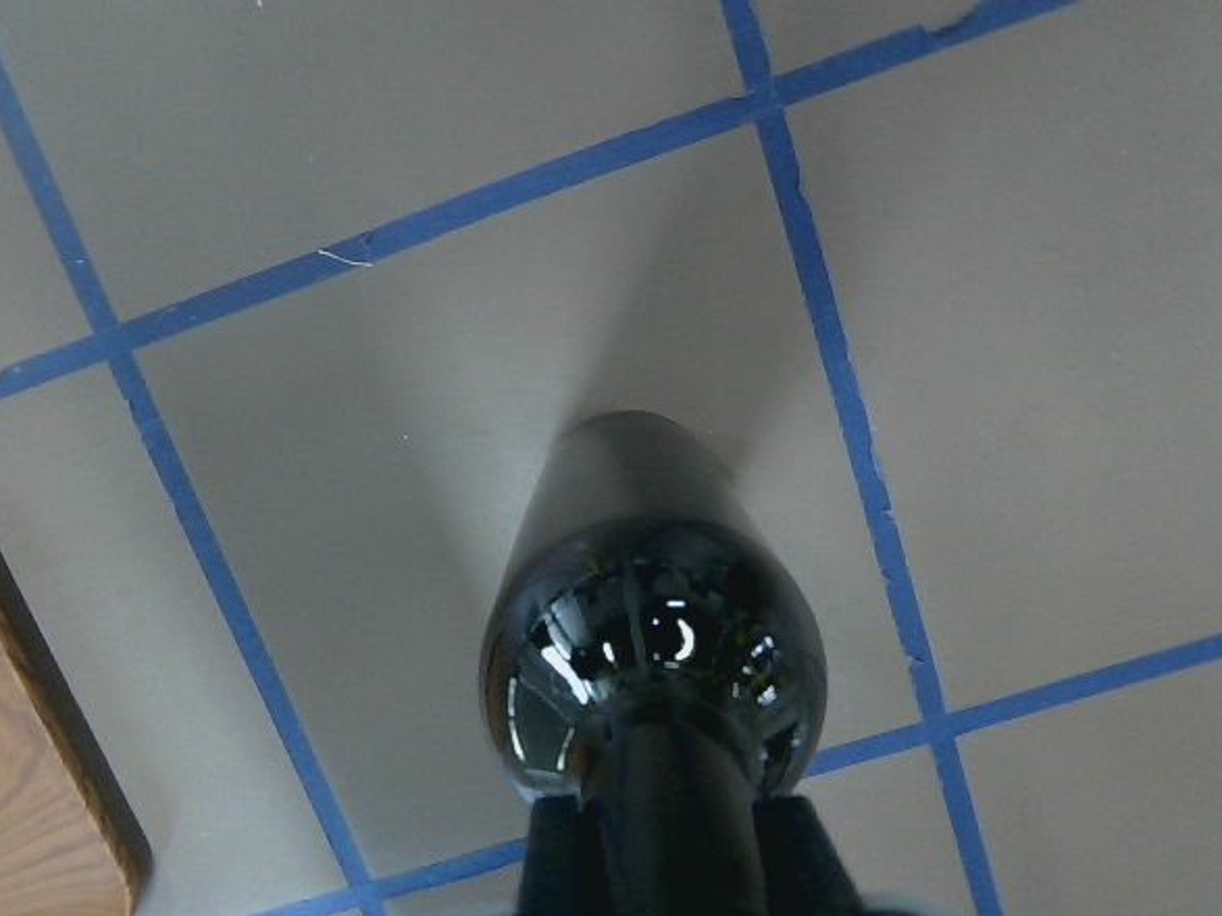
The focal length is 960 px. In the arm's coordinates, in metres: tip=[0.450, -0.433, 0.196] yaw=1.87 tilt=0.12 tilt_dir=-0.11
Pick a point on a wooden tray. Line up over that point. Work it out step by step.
Wooden tray: pixel (38, 848)
Going straight down, the gripper lands at: (658, 549)
Gap right in the image ≈ -0.256 m
Gap up in the image ≈ -0.126 m
Image right, in the arm's axes = (cos(yaw), sin(yaw)) = (cos(1.87), sin(1.87)) = (-0.295, 0.956)
Image up, in the arm's axes = (-sin(yaw), cos(yaw)) = (-0.956, -0.295)
Move = gap right × image right + gap up × image up = -0.256 × (-0.295, 0.956) + (-0.126) × (-0.956, -0.295) = (0.196, -0.208) m
Goal = tip + move = (0.450, -0.433) + (0.196, -0.208) = (0.646, -0.641) m
Distance to move = √(0.196² + (-0.208)²) = 0.286 m
Lined up already (within 0.02 m)? 0.286 ≥ 0.02, so no
